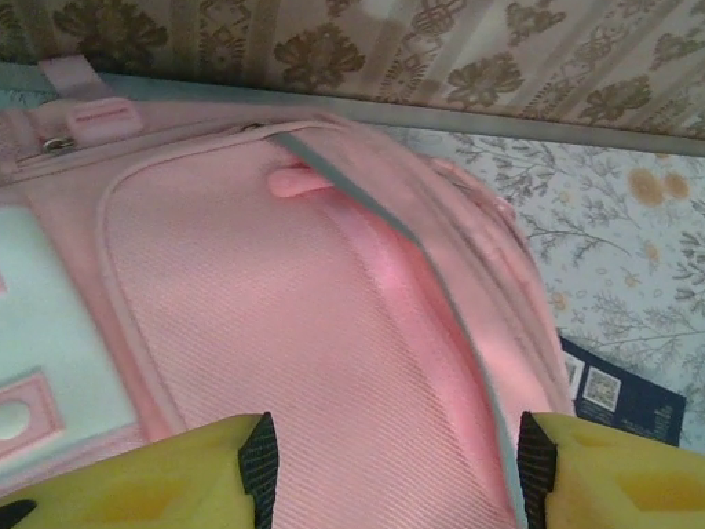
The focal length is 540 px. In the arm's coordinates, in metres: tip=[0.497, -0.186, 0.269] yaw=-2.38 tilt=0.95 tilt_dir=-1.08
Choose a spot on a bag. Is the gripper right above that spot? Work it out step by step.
Bag: at (168, 267)
Spot straight below the gripper: (285, 470)
Offset right in the picture ≈ -0.053 m
Offset up in the picture ≈ 0.078 m
Picture right, in the arm's axes = (cos(yaw), sin(yaw)) = (cos(-2.38), sin(-2.38)) = (-0.724, -0.690)
Picture up, in the arm's axes = (-sin(yaw), cos(yaw)) = (0.690, -0.724)
Move = offset right × picture right + offset up × picture up = -0.053 × (-0.724, -0.690) + 0.078 × (0.690, -0.724) = (0.092, -0.020) m
New position = tip + move = (0.497, -0.186) + (0.092, -0.020) = (0.589, -0.206) m
Length of the move = √(0.092² + (-0.020)²) = 0.094 m
Lined up (within 0.02 m)? 0.094 ≥ 0.02, so no
